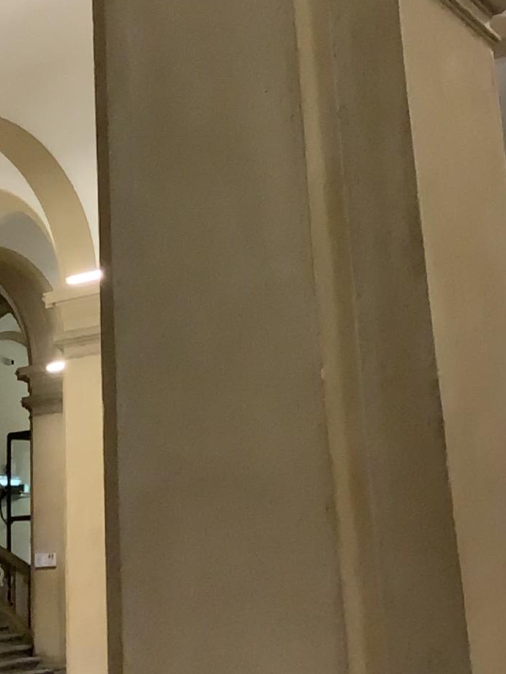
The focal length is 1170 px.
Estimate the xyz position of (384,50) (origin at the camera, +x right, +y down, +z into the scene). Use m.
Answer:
(0.30, -0.65, 2.61)

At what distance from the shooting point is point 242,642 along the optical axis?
2436 mm

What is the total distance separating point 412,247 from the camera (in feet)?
8.58

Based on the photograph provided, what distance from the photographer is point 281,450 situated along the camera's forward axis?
96.2 inches

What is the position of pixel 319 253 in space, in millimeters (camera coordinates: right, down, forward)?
(140, -177, 2464)

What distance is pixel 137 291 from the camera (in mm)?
2697

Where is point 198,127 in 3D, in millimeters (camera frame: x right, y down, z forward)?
(-125, -483, 2654)

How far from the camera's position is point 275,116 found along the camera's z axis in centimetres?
255

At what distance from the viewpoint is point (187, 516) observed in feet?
8.35

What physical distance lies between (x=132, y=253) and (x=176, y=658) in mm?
895

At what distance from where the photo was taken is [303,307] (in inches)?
96.8

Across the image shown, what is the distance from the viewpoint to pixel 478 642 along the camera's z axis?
8.05 ft

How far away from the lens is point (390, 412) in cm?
252
